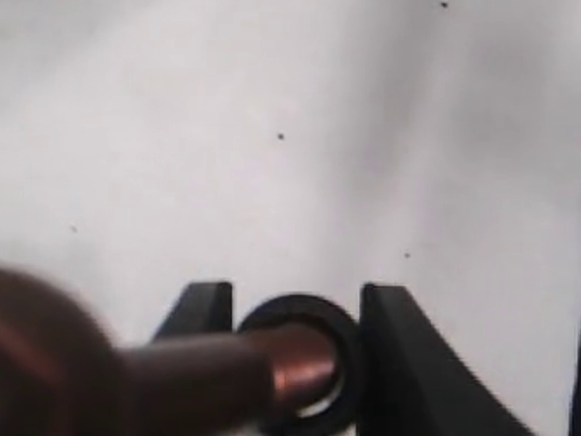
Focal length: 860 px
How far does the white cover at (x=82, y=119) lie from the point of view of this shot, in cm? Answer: 26.6 cm
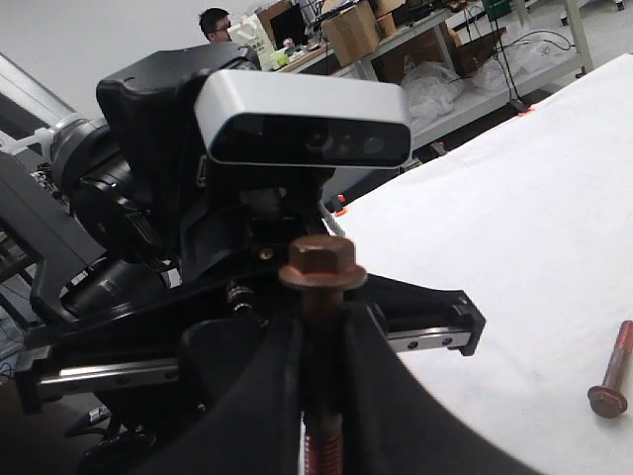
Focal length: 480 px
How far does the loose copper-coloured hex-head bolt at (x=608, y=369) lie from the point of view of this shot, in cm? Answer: 29.5 cm
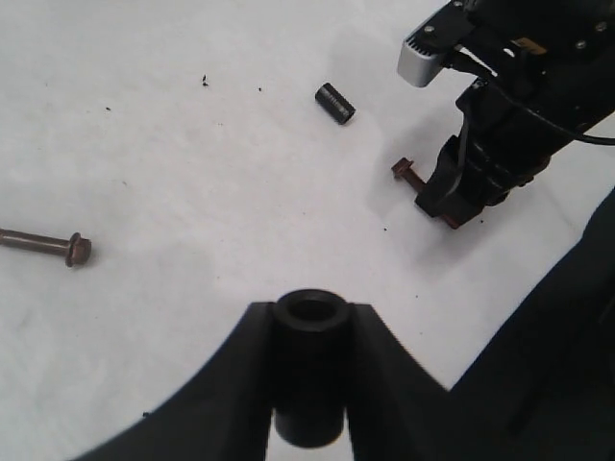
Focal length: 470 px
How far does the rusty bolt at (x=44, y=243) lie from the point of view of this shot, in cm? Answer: 26.7 cm
